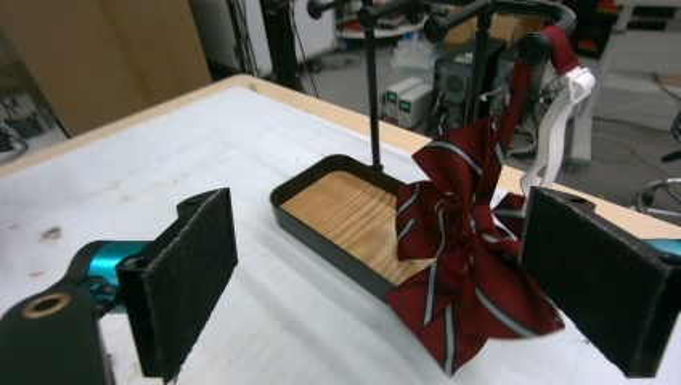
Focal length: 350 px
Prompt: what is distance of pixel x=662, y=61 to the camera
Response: 1.314 m.

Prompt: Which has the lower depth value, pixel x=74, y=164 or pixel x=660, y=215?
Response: Pixel x=74, y=164.

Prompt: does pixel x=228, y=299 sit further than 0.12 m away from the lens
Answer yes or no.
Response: Yes.

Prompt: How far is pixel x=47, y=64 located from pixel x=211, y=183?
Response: 1.608 m.

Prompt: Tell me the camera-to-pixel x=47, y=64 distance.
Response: 1.460 m.

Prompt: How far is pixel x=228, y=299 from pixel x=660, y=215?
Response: 1.281 m.

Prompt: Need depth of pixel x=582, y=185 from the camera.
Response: 1.307 m.

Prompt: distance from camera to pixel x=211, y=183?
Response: 0.398 m.

